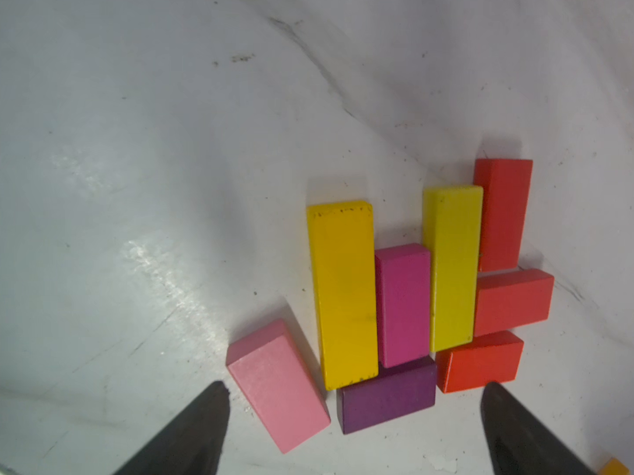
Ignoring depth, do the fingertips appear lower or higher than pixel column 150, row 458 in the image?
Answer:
higher
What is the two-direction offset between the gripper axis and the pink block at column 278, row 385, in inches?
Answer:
1.5 inches left, 1.5 inches down
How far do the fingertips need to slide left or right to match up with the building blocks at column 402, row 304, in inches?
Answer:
0.9 inches right
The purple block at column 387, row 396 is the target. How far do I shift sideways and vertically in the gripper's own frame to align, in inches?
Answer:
0.6 inches right, 2.6 inches down
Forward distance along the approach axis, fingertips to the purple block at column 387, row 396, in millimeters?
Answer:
48 millimeters
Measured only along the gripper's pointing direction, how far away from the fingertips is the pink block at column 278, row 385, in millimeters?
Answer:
34 millimeters
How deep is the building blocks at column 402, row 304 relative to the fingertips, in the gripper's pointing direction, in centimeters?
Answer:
6.1 centimeters
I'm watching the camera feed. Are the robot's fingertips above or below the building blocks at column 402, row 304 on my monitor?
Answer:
below
